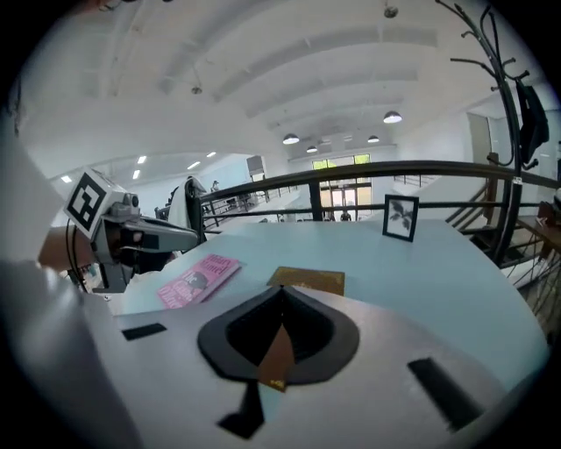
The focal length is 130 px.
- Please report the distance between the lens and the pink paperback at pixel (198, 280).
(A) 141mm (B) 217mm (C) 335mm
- C
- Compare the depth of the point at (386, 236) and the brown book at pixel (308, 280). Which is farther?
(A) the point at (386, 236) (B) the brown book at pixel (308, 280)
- A
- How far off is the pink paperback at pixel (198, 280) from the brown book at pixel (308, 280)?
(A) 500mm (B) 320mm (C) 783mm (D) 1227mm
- B
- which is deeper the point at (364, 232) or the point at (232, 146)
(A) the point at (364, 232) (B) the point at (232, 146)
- B
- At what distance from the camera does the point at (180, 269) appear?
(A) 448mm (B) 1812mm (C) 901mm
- A
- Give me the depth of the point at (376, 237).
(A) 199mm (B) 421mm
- B
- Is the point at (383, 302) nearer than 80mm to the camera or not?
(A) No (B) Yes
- A
